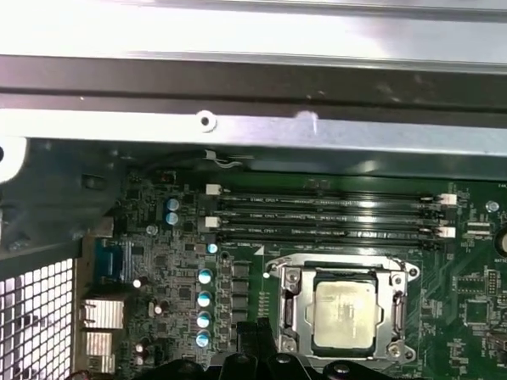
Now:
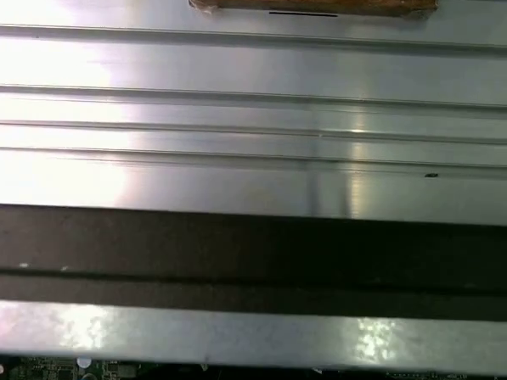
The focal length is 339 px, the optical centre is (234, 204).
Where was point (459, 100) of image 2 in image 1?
out of view
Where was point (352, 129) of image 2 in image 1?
hidden
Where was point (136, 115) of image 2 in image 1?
hidden
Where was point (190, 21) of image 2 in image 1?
out of view
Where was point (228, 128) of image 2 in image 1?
hidden
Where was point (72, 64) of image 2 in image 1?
[173, 29]
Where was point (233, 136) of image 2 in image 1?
hidden
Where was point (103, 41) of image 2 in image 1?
[200, 9]
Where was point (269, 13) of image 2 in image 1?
out of view
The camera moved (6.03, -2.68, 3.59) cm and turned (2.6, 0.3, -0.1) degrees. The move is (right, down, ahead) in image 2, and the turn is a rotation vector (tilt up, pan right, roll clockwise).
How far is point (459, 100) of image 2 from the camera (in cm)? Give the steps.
In image 1: out of view, so can't triangulate
Depth ≈ 22.3 cm
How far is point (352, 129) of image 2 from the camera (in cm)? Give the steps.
In image 1: hidden, so can't triangulate
Depth ≈ 22.4 cm
